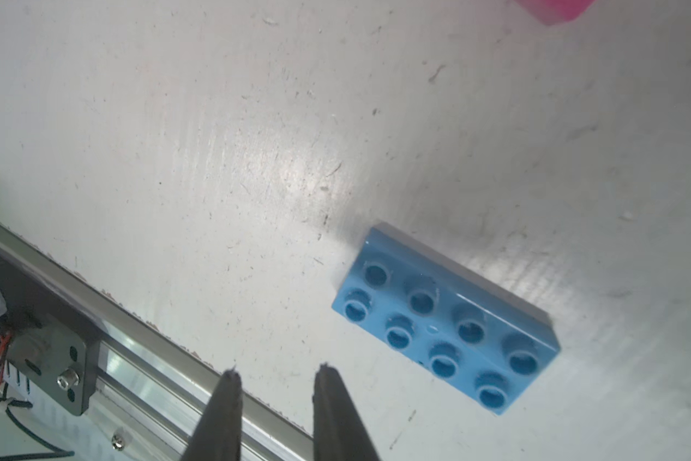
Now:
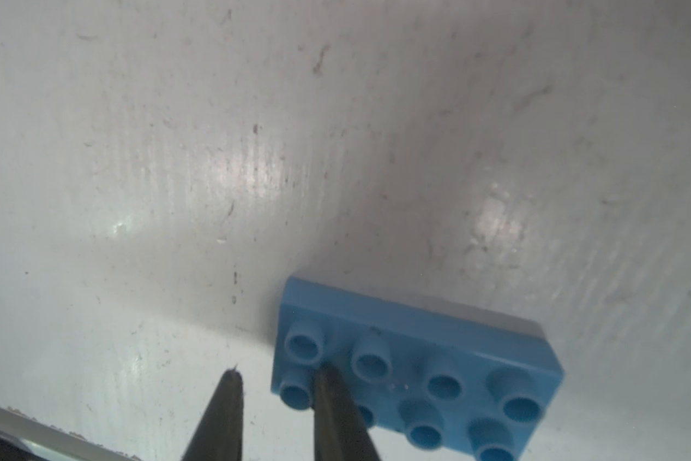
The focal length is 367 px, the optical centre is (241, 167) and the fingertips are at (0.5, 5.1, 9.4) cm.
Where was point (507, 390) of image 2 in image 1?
[516, 348]
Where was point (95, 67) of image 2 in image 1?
[269, 44]
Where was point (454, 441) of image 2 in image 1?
[463, 378]
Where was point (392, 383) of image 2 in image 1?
[431, 322]
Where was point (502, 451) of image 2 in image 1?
[497, 394]
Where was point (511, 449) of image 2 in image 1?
[506, 394]
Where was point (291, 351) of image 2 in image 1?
[363, 277]
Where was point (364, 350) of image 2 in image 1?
[420, 290]
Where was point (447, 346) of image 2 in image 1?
[478, 307]
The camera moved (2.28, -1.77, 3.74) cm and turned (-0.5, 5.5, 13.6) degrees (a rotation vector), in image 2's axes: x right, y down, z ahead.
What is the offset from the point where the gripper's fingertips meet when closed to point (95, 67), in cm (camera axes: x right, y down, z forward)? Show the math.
In image 1: (269, 44)
Lens distortion: small
With the camera's turn undone = (269, 44) rotated by (0.5, -5.5, -13.6) degrees = (204, 41)
Disparity in x = 204 - 95 = 109 px
Pixels from centre = 204 - 241 = -37 px
Depth = (focal length * move right - pixels from centre * move ahead) / disparity = (367 * 2.28 - (-37) * 3.74) / 109 = (836.76 - (-138.38)) / 109 = 975.14 / 109 = 8.9 cm
Right of the camera = (x - centre x) * depth / focal length = (95 - 241) * 8.9 / 367 = -3.5 cm
Down from the camera = (y - centre y) * depth / focal length = (67 - 167) * 8.9 / 367 = -2.4 cm
From the fingertips = (right, down, depth) - fingertips = (-3.5, -2.4, 8.9) - (0.5, 5.1, 9.4) = (-4.0, -7.5, -0.5) cm
Between the fingers? no
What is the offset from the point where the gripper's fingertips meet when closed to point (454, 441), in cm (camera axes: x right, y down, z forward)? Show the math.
In image 1: (463, 378)
Lens distortion: small
With the camera's turn undone = (463, 378) rotated by (0.5, -5.5, -13.6) degrees = (456, 312)
Disparity in y = 312 - 441 = -129 px
Pixels from centre = 312 - 167 = 145 px
Depth = (focal length * move down - pixels from centre * move ahead) / disparity = (367 * (-1.77) - 145 * 3.74) / (-129) = (-649.59 - 542.3) / (-129) = -1191.89 / (-129) = 9.2 cm
Right of the camera ≈ 5.3 cm
Down from the camera ≈ 6.4 cm
From the fingertips = (right, down, depth) - fingertips = (5.3, 6.4, 9.2) - (0.5, 5.1, 9.4) = (4.8, 1.3, -0.2) cm
Between the fingers? maybe
